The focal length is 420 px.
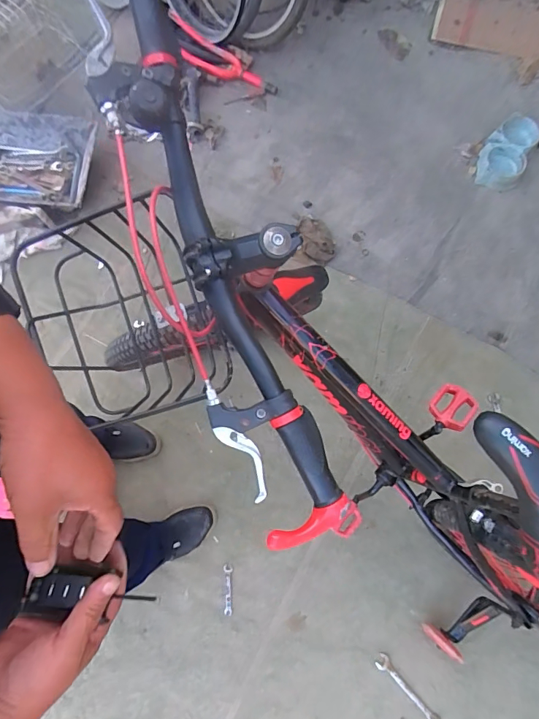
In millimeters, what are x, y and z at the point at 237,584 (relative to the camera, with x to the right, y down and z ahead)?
(-79, 563, 1033)

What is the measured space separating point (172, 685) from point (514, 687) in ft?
2.603

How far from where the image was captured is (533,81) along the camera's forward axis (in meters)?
1.298

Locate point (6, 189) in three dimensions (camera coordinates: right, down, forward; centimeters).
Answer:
(-81.6, -52.5, 136.5)

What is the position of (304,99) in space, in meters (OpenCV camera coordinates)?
(0.116, -0.835, 1.422)

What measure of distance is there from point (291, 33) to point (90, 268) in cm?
101.7

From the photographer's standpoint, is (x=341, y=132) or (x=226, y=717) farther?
(x=341, y=132)

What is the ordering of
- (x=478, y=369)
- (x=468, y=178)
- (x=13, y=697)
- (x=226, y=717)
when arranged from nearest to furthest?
(x=13, y=697) → (x=226, y=717) → (x=478, y=369) → (x=468, y=178)

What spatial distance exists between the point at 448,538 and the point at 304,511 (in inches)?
14.89

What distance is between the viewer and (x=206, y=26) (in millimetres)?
1487

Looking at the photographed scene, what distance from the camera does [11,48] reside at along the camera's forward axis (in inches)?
54.36

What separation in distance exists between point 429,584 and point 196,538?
58.1 cm

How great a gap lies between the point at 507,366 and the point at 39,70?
5.527 feet

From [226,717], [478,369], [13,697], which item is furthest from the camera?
[478,369]

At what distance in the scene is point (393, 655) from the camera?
961mm

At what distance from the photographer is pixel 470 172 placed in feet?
4.219

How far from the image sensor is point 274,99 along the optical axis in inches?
56.51

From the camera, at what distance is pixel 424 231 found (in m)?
1.256

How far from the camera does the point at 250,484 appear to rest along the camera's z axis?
1.094 metres

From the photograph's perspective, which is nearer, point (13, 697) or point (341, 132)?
point (13, 697)

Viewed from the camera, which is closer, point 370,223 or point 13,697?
point 13,697

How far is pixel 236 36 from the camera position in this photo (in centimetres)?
139.9

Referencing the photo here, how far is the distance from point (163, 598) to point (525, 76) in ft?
5.818
